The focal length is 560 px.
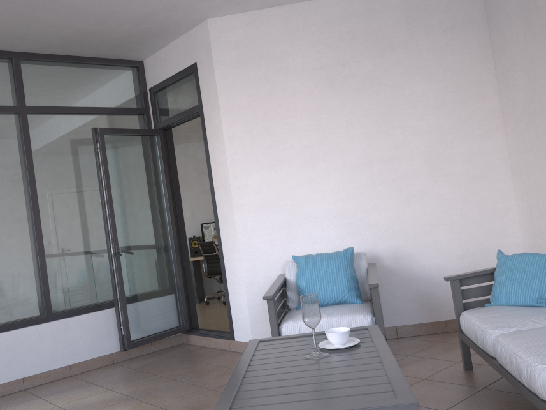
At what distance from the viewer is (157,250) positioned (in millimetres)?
5425

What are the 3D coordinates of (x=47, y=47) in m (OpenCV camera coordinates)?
(-2.00, -1.40, 4.95)

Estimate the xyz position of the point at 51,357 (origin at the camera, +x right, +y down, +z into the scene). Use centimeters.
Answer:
(-190, 131, 482)

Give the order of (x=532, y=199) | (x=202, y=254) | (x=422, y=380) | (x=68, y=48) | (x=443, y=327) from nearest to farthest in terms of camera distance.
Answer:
1. (x=422, y=380)
2. (x=532, y=199)
3. (x=443, y=327)
4. (x=68, y=48)
5. (x=202, y=254)

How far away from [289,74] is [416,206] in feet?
5.04

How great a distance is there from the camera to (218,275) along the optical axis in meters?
8.84

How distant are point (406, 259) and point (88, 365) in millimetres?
2930

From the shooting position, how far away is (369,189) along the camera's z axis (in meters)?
4.72

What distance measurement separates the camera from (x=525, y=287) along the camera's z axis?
3.32 meters

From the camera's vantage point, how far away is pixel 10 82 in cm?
489

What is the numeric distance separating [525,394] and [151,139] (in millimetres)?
4076

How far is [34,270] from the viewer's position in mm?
4862

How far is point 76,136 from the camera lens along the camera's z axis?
17.2 feet

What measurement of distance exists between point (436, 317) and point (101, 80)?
12.4ft

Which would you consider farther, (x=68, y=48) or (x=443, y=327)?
(x=68, y=48)

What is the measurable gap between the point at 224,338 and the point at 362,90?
8.17 ft

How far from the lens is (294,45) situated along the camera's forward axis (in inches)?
188

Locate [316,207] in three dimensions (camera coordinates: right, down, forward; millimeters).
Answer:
(368, 21, 4756)

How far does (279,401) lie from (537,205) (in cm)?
294

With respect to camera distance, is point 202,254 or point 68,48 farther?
point 202,254

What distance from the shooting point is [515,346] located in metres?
2.63

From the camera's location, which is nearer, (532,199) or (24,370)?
(532,199)

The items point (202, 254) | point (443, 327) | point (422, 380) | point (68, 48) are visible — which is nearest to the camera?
point (422, 380)
